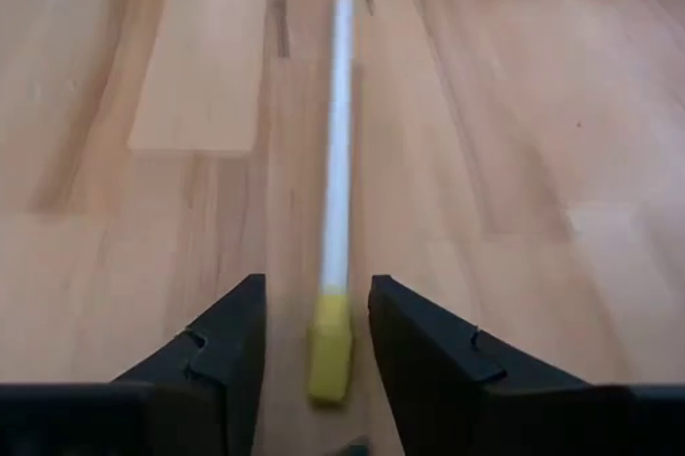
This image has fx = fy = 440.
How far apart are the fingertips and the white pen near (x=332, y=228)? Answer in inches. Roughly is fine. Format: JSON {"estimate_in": 1}
